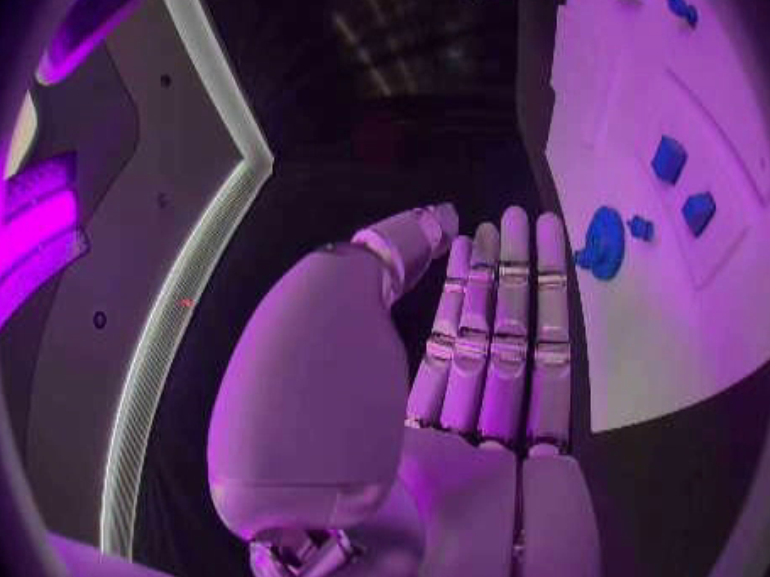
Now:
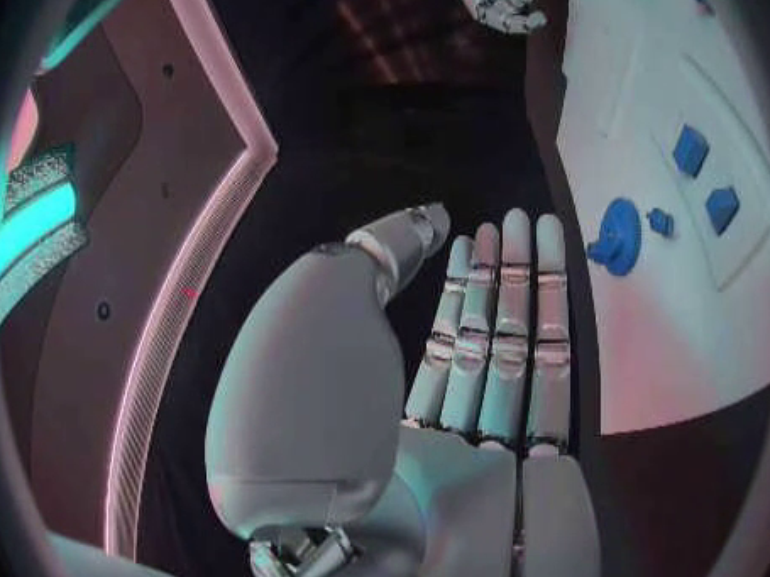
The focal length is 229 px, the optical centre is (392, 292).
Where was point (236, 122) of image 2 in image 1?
[232, 133]
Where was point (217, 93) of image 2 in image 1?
[214, 103]
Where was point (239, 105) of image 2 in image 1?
[236, 116]
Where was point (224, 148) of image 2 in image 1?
[221, 158]
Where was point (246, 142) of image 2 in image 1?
[242, 153]
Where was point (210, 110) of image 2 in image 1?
[208, 120]
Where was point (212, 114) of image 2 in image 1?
[209, 124]
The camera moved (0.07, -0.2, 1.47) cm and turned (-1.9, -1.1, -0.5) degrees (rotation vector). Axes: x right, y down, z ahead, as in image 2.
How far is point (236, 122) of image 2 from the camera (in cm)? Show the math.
Same point in image 1: (232, 133)
Lens distortion: too large to triangulate
Depth ≈ 124.5 cm
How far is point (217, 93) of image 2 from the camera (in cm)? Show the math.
Same point in image 1: (214, 103)
Lens distortion: too large to triangulate
Depth ≈ 107.2 cm
